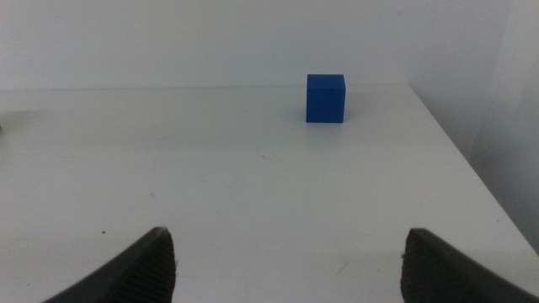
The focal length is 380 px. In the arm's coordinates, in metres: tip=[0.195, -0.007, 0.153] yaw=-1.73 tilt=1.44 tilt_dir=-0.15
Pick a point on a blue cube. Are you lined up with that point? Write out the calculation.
Blue cube: at (326, 87)
Going straight down, the gripper lands: below the picture
Gap right in the picture ≈ 0.064 m
Gap up in the picture ≈ 0.384 m
Picture right, in the arm's axes = (cos(yaw), sin(yaw)) = (cos(-1.73), sin(-1.73)) = (-0.159, -0.987)
Picture up, in the arm's axes = (-sin(yaw), cos(yaw)) = (0.987, -0.159)
Move = gap right × picture right + gap up × picture up = 0.064 × (-0.159, -0.987) + 0.384 × (0.987, -0.159) = (0.369, -0.124) m
New position = tip + move = (0.195, -0.007) + (0.369, -0.124) = (0.564, -0.131) m
Length of the move = √(0.369² + (-0.124)²) = 0.389 m
Lined up (within 0.02 m)? 0.389 ≥ 0.02, so no
